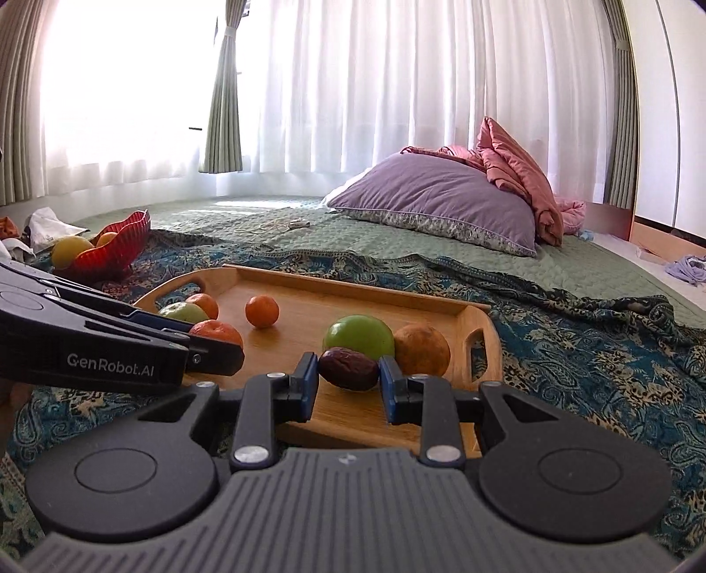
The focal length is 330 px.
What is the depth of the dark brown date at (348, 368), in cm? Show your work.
Actual size ~ 1.7 cm
Opposite edges: (343, 388), (354, 351)
Size in pixels = sqrt((354 - 343)**2 + (388 - 351)**2) = 39 px
Depth = focal length * actual size / size in pixels = 330 * 1.7 / 39 = 14.4 cm
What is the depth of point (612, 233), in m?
1.347
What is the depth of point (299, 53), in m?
1.516
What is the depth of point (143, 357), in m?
0.099
